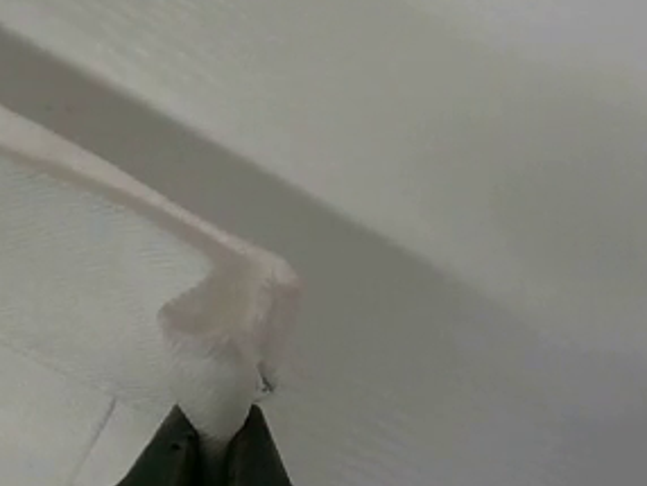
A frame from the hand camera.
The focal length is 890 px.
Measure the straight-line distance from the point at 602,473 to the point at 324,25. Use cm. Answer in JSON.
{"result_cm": 15.7}
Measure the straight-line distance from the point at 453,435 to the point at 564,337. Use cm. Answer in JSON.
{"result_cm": 4.4}
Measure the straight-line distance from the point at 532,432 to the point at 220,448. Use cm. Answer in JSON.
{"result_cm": 17.2}
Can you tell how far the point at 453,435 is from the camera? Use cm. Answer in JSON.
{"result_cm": 26.7}
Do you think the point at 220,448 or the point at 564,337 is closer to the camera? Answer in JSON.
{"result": "point at 220,448"}
